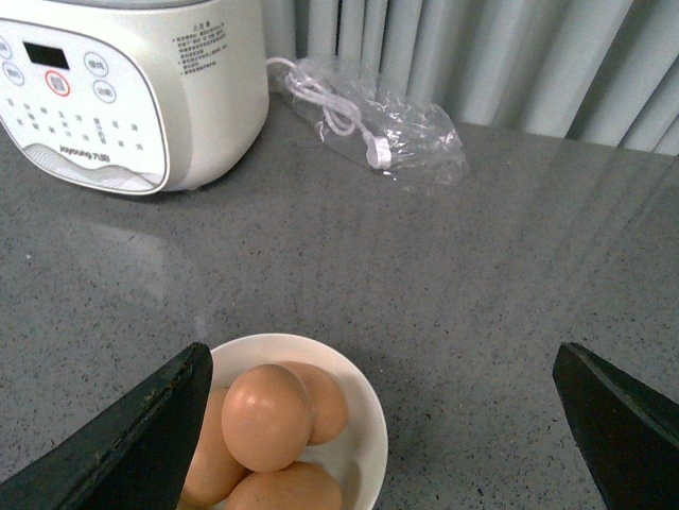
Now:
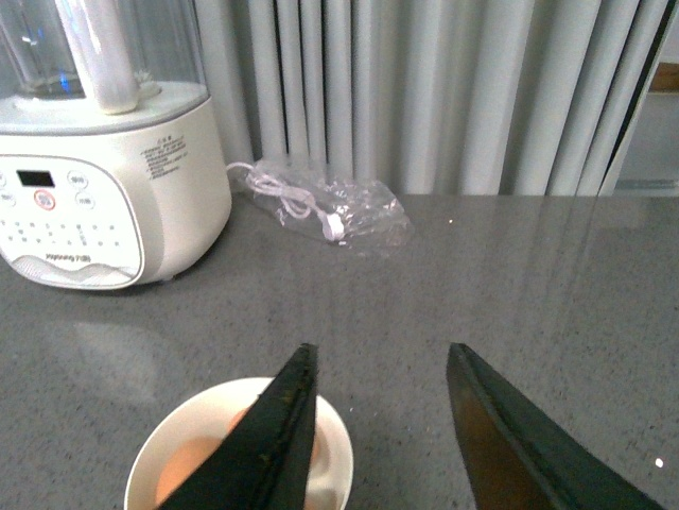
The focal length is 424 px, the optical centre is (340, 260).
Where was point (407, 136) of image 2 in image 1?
[478, 53]
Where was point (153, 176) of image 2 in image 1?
[185, 71]
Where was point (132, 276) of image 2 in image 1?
[154, 185]
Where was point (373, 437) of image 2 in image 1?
[403, 405]
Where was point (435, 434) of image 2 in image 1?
[468, 412]
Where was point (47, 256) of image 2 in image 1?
[61, 149]
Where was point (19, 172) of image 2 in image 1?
[27, 44]
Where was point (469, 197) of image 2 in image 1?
[533, 136]
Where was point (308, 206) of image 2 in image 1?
[352, 122]
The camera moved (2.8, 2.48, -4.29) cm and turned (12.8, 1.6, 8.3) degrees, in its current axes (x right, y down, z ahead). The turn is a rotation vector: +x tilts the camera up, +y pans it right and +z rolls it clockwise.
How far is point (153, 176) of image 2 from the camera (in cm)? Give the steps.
Same point in image 1: (185, 71)
Lens distortion: small
Corrected for the turn = (185, 71) rotated by (-12.8, -1.6, -8.3) degrees = (164, 197)
Disparity in y = 197 − 176 = 21 px
Pixels from centre = 197 − 260 = -63 px
Depth = (focal length × move down − pixels from centre × move ahead) / disparity = (424 × 2.48 − (-63) × (-4.29)) / 21 = (1051.52 − 270.27) / 21 = 781.25 / 21 = 37.2 cm
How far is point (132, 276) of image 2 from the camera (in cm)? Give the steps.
Same point in image 1: (154, 185)
Lens distortion: small
Corrected for the turn = (154, 185) rotated by (-12.8, -1.6, -8.3) degrees = (139, 308)
Disparity in y = 308 − 276 = 32 px
Pixels from centre = 308 − 260 = 48 px
Depth = (focal length × move down − pixels from centre × move ahead) / disparity = (424 × 2.48 − 48 × (-4.29)) / 32 = (1051.52 − (-205.92)) / 32 = 1257.44 / 32 = 39.3 cm
